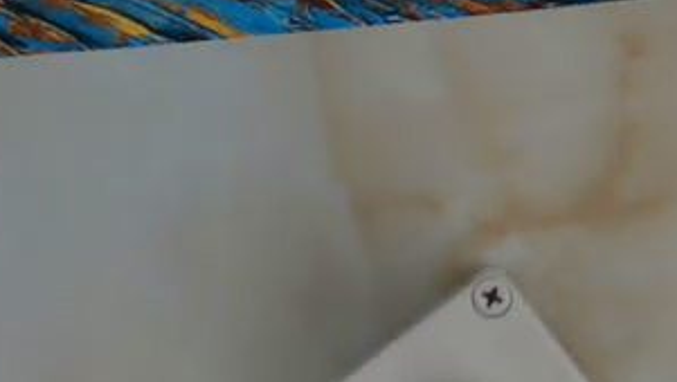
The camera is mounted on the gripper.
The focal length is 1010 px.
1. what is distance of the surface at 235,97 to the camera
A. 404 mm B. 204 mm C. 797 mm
A
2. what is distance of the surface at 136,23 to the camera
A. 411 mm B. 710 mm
A
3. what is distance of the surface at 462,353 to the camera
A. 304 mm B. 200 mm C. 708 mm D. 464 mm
A
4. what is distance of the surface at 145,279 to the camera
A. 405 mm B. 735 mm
A
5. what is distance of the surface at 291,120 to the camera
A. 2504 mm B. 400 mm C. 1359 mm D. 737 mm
B
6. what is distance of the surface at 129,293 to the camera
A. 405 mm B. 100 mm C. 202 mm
A
